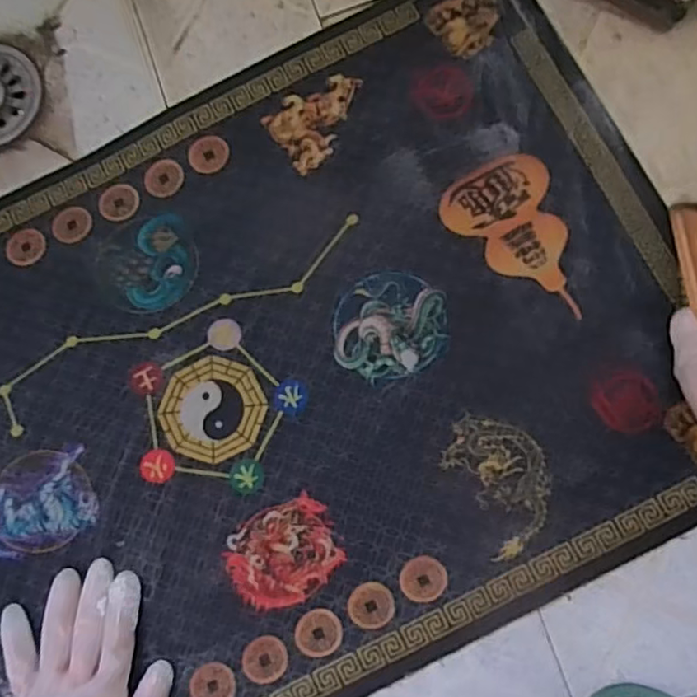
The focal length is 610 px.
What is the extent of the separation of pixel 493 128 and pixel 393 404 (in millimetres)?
245

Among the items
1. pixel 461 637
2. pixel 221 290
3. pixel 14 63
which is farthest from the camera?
pixel 14 63

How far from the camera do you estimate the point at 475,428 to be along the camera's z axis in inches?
18.90

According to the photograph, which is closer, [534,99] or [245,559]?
[245,559]

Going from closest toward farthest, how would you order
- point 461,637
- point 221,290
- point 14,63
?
point 461,637
point 221,290
point 14,63

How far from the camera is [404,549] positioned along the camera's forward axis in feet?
1.524

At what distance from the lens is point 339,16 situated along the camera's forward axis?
55.0 cm

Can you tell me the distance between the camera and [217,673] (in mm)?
450

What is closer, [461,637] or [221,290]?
[461,637]

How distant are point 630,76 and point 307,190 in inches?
11.14

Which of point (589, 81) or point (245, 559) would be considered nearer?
point (245, 559)

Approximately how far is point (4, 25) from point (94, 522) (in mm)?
467

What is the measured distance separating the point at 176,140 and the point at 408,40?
21.6 centimetres

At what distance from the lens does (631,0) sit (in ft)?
1.706

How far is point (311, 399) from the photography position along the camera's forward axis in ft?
1.600

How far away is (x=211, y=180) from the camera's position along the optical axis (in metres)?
0.524

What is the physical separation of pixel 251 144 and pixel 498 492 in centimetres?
35.0

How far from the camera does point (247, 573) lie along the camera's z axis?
46.3cm

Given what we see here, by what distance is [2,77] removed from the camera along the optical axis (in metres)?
0.559

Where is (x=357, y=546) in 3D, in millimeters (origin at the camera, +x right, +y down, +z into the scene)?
(7, 152, 464)

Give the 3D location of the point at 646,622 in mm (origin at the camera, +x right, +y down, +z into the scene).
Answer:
(218, 202, 455)

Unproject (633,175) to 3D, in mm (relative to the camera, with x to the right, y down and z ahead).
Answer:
(231, -139, 517)

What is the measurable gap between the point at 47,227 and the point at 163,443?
21.6cm
